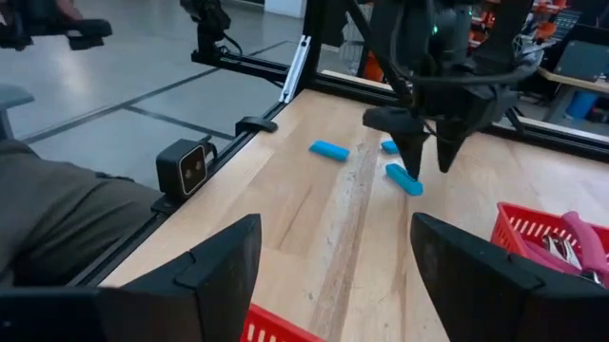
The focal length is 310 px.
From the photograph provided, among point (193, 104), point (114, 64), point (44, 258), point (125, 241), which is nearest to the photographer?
point (125, 241)

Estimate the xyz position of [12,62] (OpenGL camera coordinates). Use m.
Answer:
(-2.420, 0.913, -2.525)

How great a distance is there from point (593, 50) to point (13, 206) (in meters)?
2.512

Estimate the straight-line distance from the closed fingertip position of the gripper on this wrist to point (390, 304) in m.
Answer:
0.183

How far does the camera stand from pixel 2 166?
1.890 feet

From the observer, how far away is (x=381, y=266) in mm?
288

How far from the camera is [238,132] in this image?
0.490m

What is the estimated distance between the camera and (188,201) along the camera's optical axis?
12.63 inches

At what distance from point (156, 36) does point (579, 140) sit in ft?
14.058

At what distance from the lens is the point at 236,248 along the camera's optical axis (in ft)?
0.258

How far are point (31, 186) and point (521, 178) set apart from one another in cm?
85.0

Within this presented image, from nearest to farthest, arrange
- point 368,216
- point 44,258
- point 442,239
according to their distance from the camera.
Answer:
point 442,239 → point 368,216 → point 44,258

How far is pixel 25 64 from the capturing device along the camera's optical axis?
2.528 m

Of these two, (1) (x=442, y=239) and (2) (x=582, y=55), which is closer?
(1) (x=442, y=239)

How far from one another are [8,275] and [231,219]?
459 millimetres

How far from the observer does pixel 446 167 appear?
398 millimetres

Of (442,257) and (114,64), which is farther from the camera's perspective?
(114,64)

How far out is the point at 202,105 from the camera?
7.776 ft

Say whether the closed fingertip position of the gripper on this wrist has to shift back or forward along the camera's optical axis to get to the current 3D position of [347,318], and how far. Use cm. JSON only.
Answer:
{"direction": "forward", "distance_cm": 13.0}

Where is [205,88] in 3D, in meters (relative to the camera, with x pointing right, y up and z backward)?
(-0.871, 0.727, -2.667)

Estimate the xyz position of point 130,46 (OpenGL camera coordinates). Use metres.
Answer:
(-1.913, 1.387, -3.341)

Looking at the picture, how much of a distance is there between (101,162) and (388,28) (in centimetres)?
177.4

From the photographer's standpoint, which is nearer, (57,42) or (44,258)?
(44,258)

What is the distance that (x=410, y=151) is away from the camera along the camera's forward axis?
14.59 inches

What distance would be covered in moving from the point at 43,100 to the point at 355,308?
8.756ft

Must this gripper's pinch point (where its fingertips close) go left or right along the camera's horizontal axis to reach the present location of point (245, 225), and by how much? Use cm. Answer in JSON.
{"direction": "left", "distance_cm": 2.9}

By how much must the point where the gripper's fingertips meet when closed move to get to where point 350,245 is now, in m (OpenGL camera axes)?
(0.034, -0.054, -0.195)
